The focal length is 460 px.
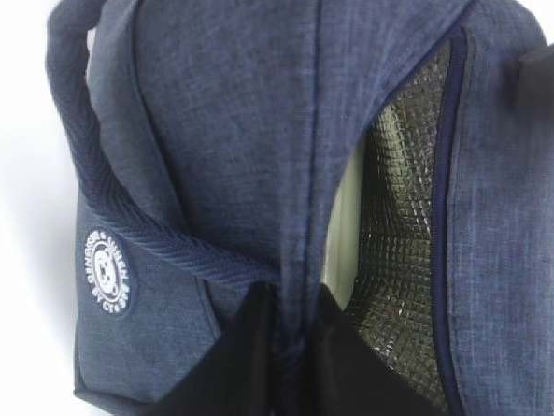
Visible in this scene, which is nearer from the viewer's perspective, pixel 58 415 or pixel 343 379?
pixel 343 379

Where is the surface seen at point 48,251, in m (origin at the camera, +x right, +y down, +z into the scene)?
(-0.106, 0.020, 0.216)

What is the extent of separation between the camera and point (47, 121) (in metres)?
0.22

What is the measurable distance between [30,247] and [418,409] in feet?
0.65

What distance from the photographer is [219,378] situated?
3.05 inches

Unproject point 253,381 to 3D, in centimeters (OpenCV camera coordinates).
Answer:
(-0.4, 2.9, 7.7)

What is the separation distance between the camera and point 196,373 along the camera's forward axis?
7.9 centimetres

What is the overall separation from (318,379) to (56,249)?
0.572 ft

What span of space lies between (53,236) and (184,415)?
0.18 meters

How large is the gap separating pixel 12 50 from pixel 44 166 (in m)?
0.06

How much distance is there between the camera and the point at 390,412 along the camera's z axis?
67 millimetres

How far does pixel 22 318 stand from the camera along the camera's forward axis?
0.21 m

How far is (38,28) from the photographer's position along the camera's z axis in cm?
21.5

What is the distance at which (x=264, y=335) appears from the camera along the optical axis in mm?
91

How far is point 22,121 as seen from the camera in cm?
21.4
